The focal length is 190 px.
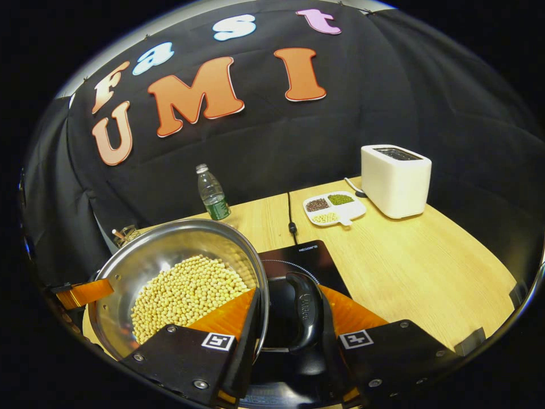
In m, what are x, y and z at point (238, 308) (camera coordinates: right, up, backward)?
(-0.025, -0.080, -0.103)

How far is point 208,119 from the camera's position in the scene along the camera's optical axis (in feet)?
1.907

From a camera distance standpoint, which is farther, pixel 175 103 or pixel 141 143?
pixel 141 143

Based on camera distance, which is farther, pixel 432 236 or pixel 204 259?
pixel 432 236

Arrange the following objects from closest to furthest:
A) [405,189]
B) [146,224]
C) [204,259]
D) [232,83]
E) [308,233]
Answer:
[204,259], [405,189], [308,233], [232,83], [146,224]

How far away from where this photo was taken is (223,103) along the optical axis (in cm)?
55.2

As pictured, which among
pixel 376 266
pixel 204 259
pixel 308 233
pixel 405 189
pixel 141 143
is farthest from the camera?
pixel 141 143

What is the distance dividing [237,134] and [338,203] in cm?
46.4

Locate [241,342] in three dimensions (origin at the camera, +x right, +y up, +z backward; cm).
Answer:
(-1.8, -8.0, -6.5)

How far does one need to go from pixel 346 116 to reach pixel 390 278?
0.679 m

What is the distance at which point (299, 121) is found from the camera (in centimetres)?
62.3

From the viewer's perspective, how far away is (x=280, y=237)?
1.448 ft

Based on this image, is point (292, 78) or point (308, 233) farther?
point (292, 78)

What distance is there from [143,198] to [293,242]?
0.782m

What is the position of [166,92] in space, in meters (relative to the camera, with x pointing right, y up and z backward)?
(-0.431, 0.501, -0.479)

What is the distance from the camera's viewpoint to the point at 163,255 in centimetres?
24.4

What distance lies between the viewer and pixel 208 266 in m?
0.234

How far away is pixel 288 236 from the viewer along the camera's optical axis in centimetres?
43.9

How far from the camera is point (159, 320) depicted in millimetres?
149

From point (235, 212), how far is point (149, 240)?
420 mm

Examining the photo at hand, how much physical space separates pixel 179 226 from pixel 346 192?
466 millimetres

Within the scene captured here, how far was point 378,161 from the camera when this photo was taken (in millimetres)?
367

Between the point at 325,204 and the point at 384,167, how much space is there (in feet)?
0.684
